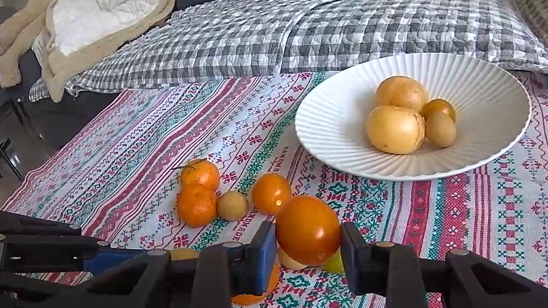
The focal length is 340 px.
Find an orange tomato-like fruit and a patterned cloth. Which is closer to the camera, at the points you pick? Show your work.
Orange tomato-like fruit: at (306, 227), depth ≈ 14.1 cm
Patterned cloth: at (541, 211), depth ≈ 19.5 cm
Compare the depths: 14.1 < 19.5
Closer: orange tomato-like fruit
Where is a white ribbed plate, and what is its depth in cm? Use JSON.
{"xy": [490, 101], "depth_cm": 28.5}
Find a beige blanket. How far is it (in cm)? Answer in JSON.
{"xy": [79, 22], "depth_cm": 105.3}
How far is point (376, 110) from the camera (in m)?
0.279
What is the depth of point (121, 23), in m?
1.121
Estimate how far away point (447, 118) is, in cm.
26.8
